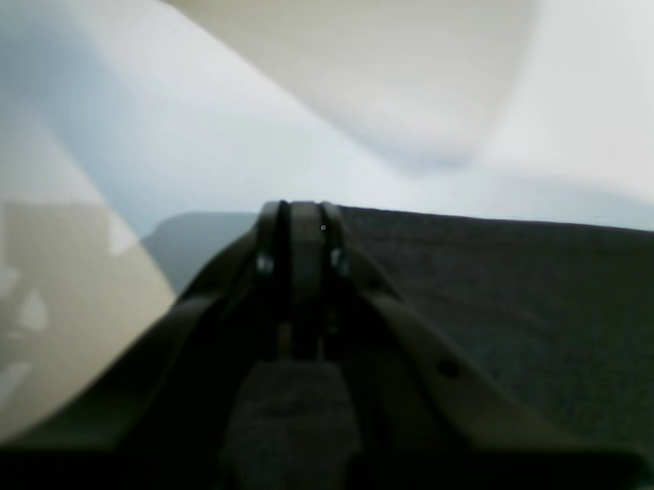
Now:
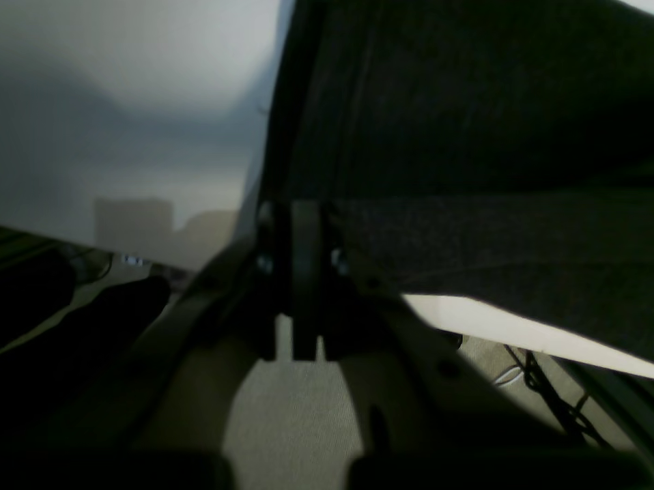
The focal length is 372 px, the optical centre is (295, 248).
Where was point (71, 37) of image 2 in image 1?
out of view
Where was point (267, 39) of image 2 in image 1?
out of view
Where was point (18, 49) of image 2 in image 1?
out of view
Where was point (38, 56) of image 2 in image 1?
out of view
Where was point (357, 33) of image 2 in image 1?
out of view
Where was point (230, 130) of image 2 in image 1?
out of view
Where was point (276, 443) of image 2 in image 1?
out of view
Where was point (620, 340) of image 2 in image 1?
out of view
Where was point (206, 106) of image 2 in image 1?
out of view
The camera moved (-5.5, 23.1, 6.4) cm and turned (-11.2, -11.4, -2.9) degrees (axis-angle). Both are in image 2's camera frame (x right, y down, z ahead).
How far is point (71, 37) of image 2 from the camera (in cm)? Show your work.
In image 1: out of view, so can't triangulate
Depth by eye ~ 20.6 cm
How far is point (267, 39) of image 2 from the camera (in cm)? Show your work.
In image 1: out of view, so can't triangulate
Depth by eye ~ 19.0 cm
